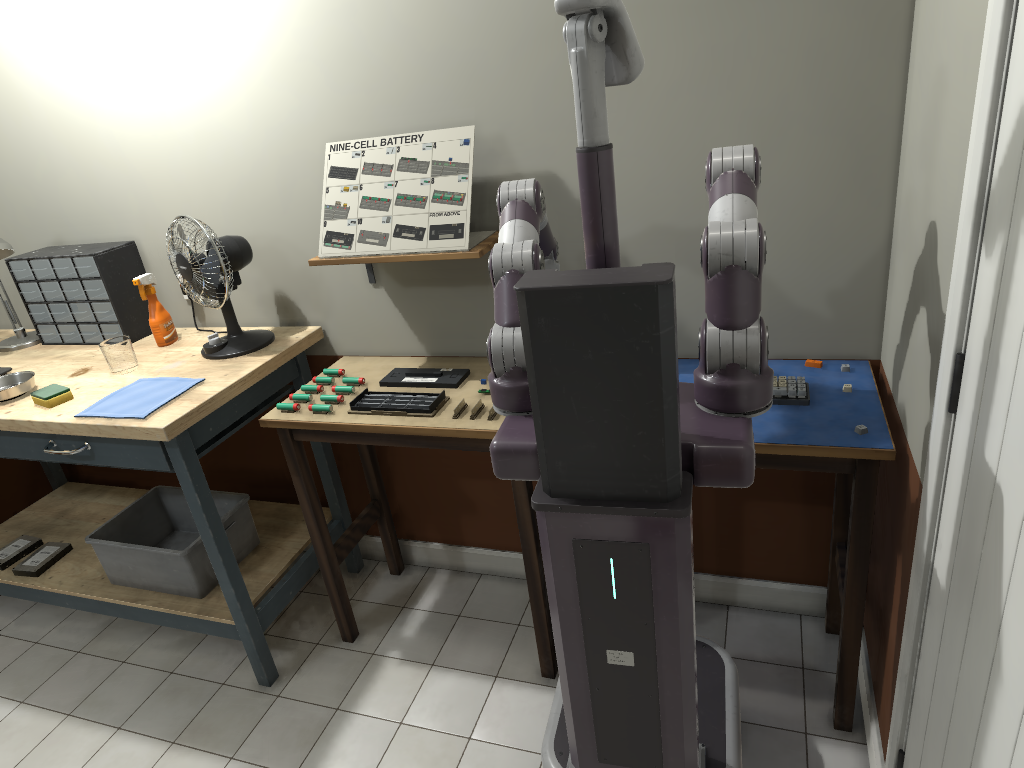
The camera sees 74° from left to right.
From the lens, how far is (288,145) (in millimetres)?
1878

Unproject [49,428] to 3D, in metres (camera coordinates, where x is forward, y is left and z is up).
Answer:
(1.701, 1.151, -0.111)

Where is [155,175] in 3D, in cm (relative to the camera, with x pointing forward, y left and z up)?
(206.9, 107.9, 63.1)

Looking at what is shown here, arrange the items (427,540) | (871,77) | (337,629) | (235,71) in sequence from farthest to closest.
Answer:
1. (427,540)
2. (337,629)
3. (235,71)
4. (871,77)

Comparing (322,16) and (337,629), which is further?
(337,629)

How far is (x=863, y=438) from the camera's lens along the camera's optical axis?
1317mm

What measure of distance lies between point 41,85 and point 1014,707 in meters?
2.673

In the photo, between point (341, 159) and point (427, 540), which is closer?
point (341, 159)

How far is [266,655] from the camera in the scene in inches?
77.72

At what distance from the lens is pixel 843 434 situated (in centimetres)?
134.0

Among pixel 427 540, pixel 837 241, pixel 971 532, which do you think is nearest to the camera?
pixel 971 532

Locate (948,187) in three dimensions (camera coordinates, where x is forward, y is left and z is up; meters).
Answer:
(1.034, -0.660, 0.297)

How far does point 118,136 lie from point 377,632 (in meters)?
1.702

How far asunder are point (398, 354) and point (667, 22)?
1134 millimetres

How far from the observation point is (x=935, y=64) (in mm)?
1135

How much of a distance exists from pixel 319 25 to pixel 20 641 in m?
2.223

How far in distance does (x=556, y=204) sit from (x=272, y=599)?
1387 millimetres

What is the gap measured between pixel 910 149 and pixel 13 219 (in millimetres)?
2686

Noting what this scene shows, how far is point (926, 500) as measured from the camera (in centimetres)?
107.1

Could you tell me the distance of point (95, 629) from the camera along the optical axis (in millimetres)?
2331

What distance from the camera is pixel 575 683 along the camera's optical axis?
1.234 metres

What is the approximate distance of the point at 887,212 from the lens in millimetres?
1477
